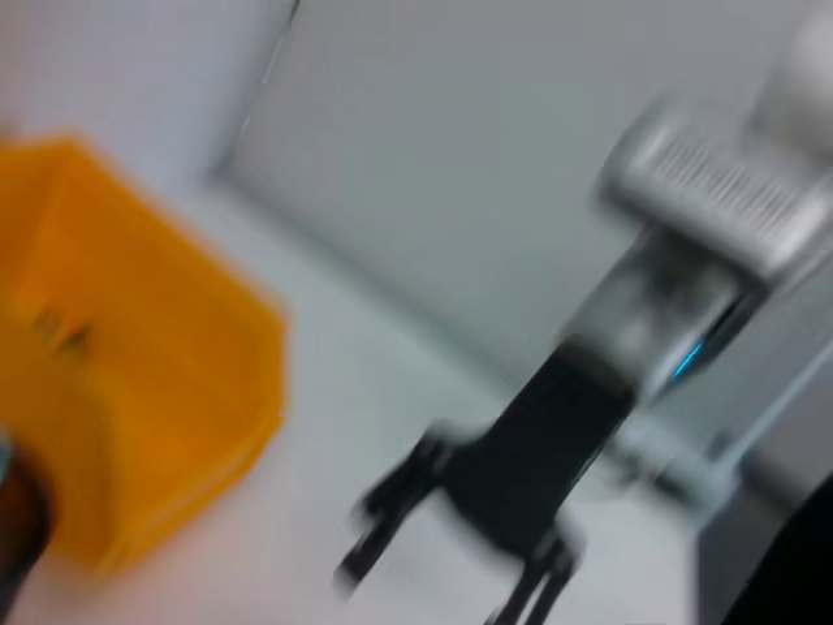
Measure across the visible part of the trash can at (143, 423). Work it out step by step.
Real span ~ 20.9 cm
Endpoints: (143, 199), (143, 557)
Span in the image = 557 - 199 = 358 px
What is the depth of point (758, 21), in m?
0.63
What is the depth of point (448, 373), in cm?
69.5
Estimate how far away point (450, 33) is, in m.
0.71
